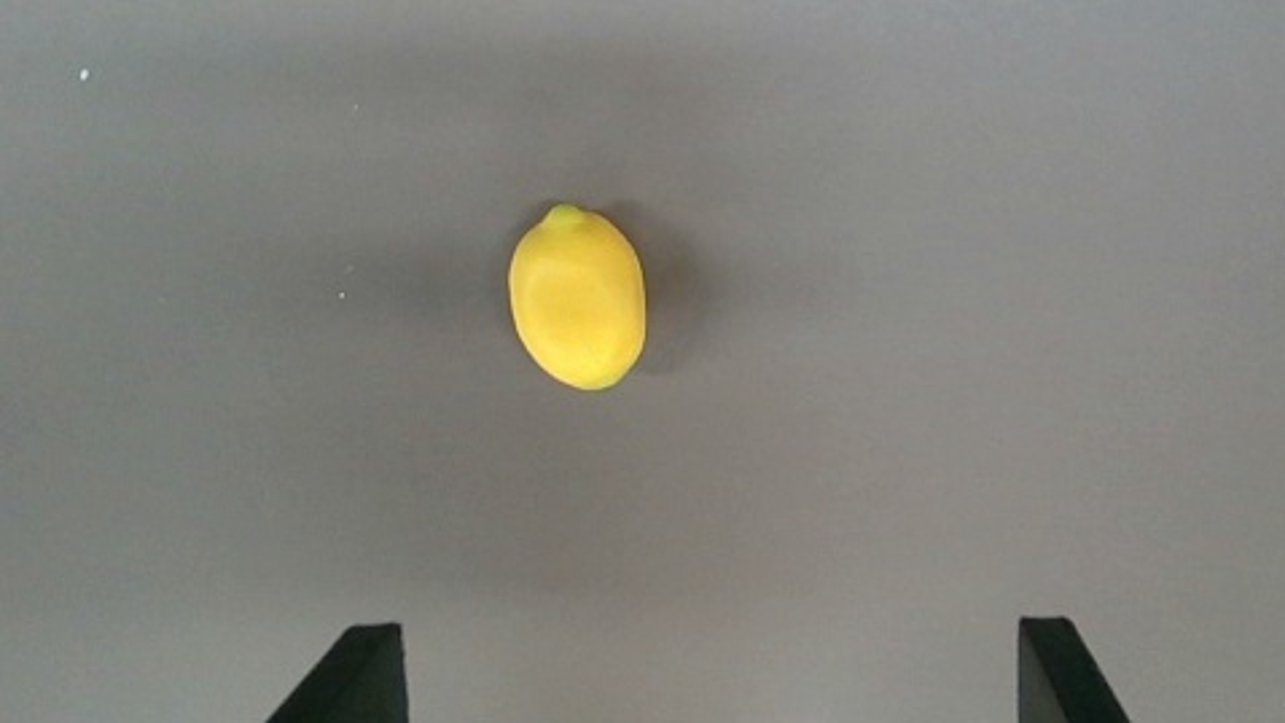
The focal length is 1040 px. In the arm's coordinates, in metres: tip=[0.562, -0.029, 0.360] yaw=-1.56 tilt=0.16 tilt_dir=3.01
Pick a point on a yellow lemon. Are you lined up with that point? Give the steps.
Yellow lemon: at (579, 315)
Going straight down, the gripper lands at: (767, 186)
Error right in the picture ≈ -0.086 m
Error up in the picture ≈ -0.049 m
Picture right, in the arm's axes = (cos(yaw), sin(yaw)) = (cos(-1.56), sin(-1.56)) = (0.011, -1.000)
Picture up, in the arm's axes = (-sin(yaw), cos(yaw)) = (1.000, 0.011)
Move = error right × picture right + error up × picture up = -0.086 × (0.011, -1.000) + (-0.049) × (1.000, 0.011) = (-0.050, 0.085) m
Target = tip + move = (0.562, -0.029) + (-0.050, 0.085) = (0.512, 0.056) m
Distance to move = √((-0.050)² + 0.085²) = 0.099 m
Lined up (within 0.02 m)? 0.099 ≥ 0.02, so no
